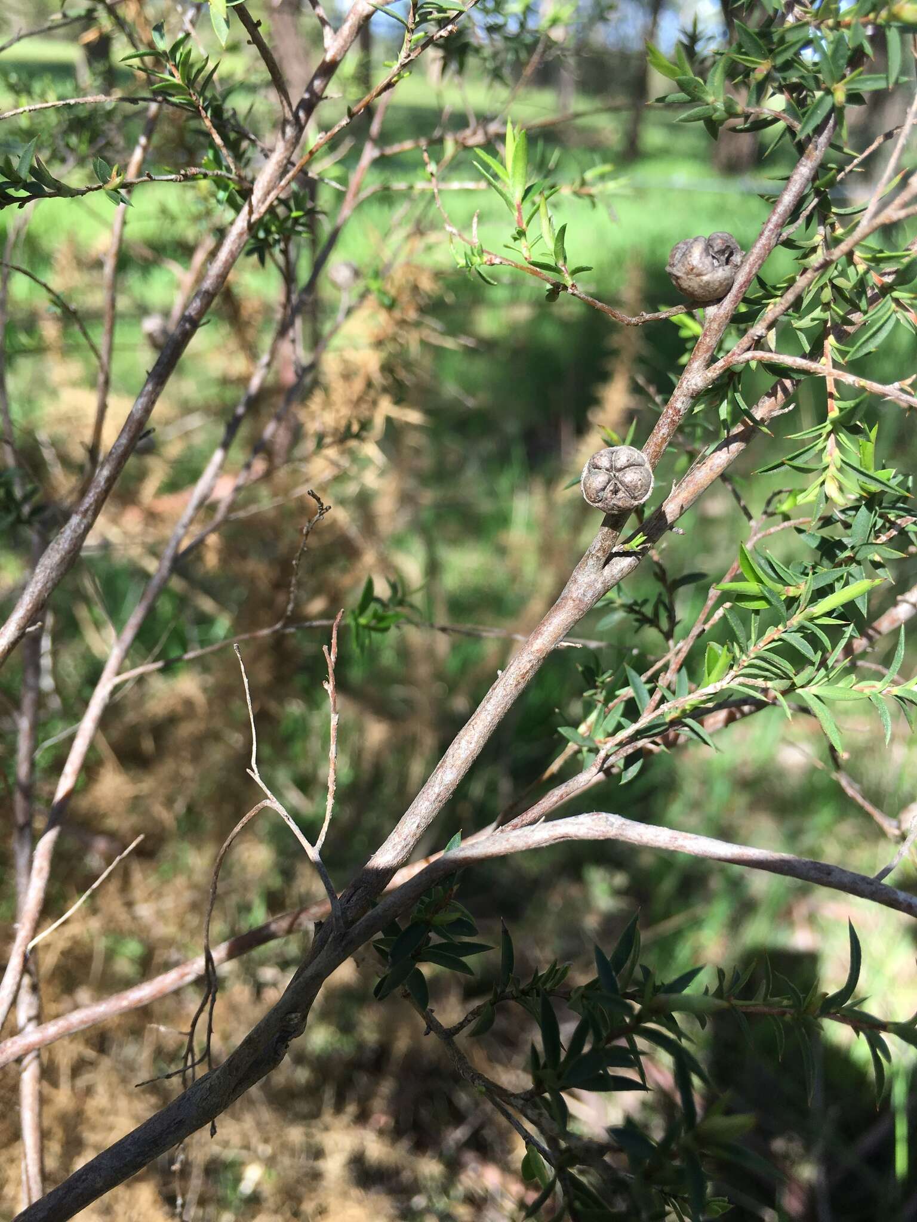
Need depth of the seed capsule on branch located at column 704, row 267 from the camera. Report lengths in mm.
145
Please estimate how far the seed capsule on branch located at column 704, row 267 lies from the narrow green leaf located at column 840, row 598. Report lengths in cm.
4.6
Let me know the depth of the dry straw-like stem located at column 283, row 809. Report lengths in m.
0.151
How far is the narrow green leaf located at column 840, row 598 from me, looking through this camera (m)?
0.154
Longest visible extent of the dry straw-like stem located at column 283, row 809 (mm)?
39
